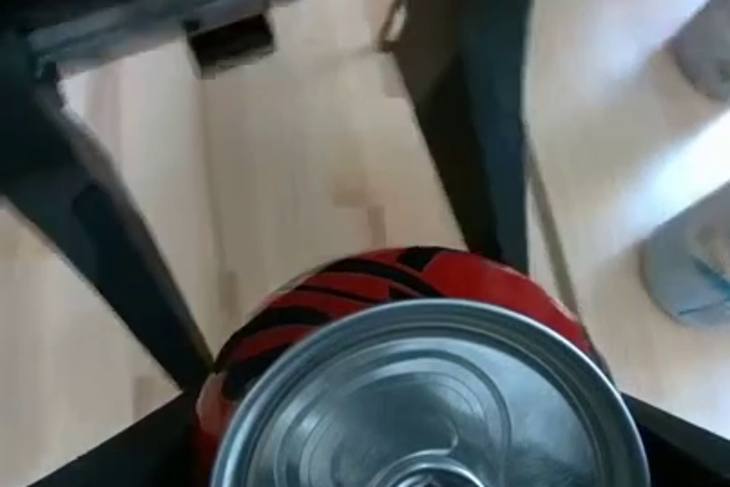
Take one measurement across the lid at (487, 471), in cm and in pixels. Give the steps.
True span ≈ 5.4 cm
Endpoints: (216, 471), (645, 471)
Span in pixels = 645 − 216 = 429 px
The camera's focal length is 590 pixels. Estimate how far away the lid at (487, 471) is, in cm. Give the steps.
Distance from the camera = focal length × true span ÷ span in pixels = 590 × 5.4 ÷ 429 = 7.4 cm
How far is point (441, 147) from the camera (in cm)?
13.8
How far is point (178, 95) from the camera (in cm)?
42.1
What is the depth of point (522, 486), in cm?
7.5
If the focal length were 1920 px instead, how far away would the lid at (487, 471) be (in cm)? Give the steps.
Distance from the camera = focal length × true span ÷ span in pixels = 1920 × 5.4 ÷ 429 = 24.2 cm
